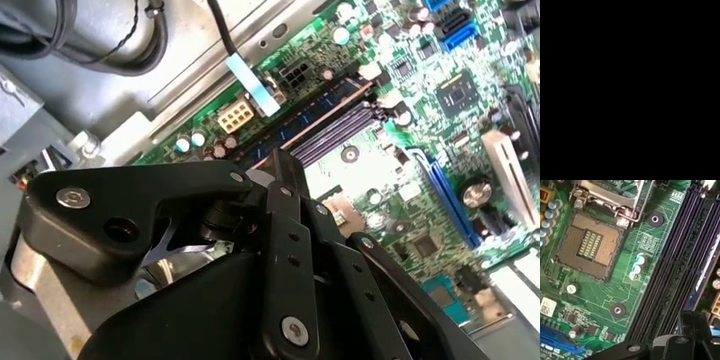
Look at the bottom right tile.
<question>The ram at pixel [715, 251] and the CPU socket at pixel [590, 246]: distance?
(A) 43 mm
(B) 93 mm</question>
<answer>B</answer>
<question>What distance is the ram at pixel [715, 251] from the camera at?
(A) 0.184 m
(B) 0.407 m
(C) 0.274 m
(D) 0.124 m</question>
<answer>A</answer>
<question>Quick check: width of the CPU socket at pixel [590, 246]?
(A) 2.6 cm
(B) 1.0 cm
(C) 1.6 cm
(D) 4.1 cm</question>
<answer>D</answer>
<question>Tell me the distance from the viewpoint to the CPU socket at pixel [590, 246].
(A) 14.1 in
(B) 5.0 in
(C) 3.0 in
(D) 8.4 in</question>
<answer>D</answer>
